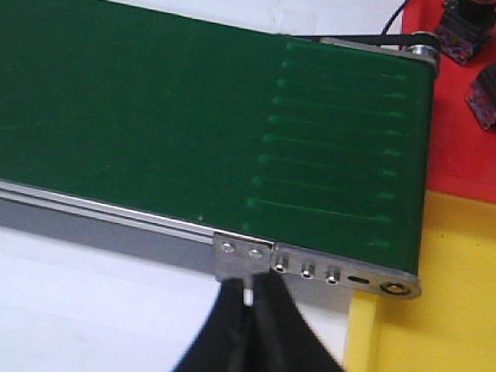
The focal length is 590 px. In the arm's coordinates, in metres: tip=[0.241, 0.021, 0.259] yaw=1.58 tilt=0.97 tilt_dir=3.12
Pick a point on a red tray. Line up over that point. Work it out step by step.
Red tray: at (470, 163)
Where the gripper would land: below the picture
Gap right in the picture ≈ 0.164 m
Gap up in the picture ≈ 0.200 m
Picture right, in the arm's axes = (cos(yaw), sin(yaw)) = (cos(1.58), sin(1.58)) = (-0.009, 1.000)
Picture up, in the arm's axes = (-sin(yaw), cos(yaw)) = (-1.000, -0.009)
Move = gap right × picture right + gap up × picture up = 0.164 × (-0.009, 1.000) + 0.200 × (-1.000, -0.009) = (-0.201, 0.162) m
New position = tip + move = (0.241, 0.021) + (-0.201, 0.162) = (0.040, 0.183) m
Length of the move = √((-0.201)² + 0.162²) = 0.258 m
Lined up already (within 0.02 m)? 0.258 ≥ 0.02, so no
